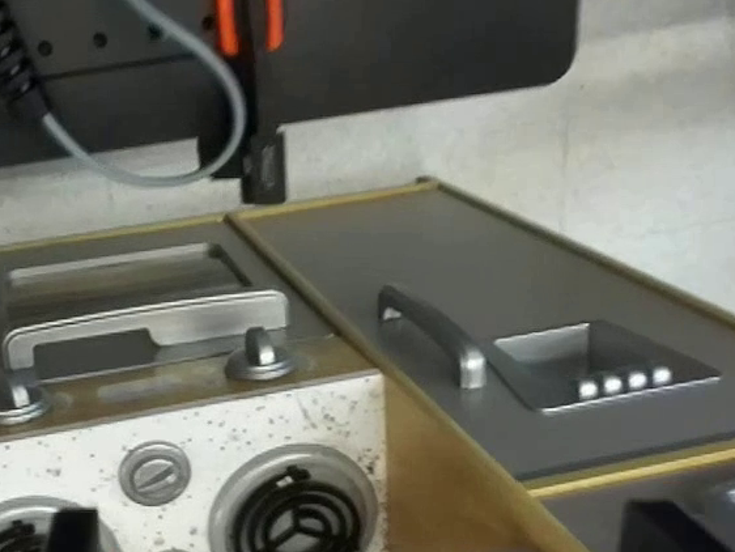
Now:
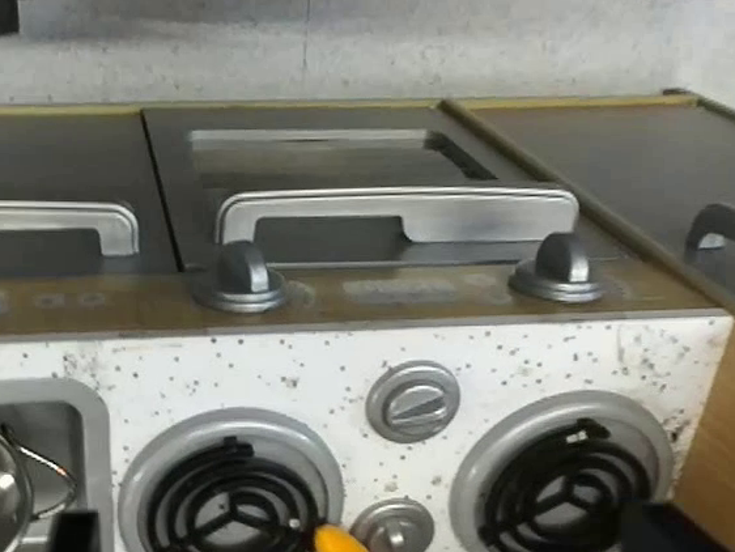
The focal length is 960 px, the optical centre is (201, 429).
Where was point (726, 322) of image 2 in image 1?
[378, 378]
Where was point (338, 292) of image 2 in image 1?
[92, 396]
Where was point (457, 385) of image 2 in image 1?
[184, 455]
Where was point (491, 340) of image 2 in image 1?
[201, 418]
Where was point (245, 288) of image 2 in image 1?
[11, 405]
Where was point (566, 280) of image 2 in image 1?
[258, 364]
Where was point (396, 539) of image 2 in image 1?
out of view
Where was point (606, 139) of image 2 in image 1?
[351, 231]
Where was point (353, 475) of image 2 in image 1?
[125, 536]
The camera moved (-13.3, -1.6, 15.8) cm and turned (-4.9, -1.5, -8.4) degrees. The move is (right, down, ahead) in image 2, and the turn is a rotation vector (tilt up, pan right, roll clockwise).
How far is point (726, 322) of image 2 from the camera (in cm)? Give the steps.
Same point in image 1: (378, 378)
Lens distortion: small
Corrected for the turn = (378, 378) rotated by (4.9, 1.5, 8.4) degrees = (417, 324)
Disparity in x = 417 - 726 = -309 px
Pixels from centre = 417 - 201 = 216 px
Depth = (focal length * move right - pixels from centre * move ahead) / disparity = (960 * (-13.3) - 216 * 15.8) / (-309) = (-12768 - 3412.8) / (-309) = -16180.8 / (-309) = 52.4 cm
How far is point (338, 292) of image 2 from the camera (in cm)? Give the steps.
Same point in image 1: (92, 396)
Lens distortion: small
Corrected for the turn = (92, 396) rotated by (4.9, 1.5, 8.4) degrees = (129, 300)
Disparity in x = 129 - 338 = -209 px
Pixels from centre = 129 - 201 = -72 px
Depth = (focal length * move right - pixels from centre * move ahead) / disparity = (960 * (-13.3) - (-72) * 15.8) / (-209) = (-12768 - (-1137.6)) / (-209) = -11630.4 / (-209) = 55.6 cm
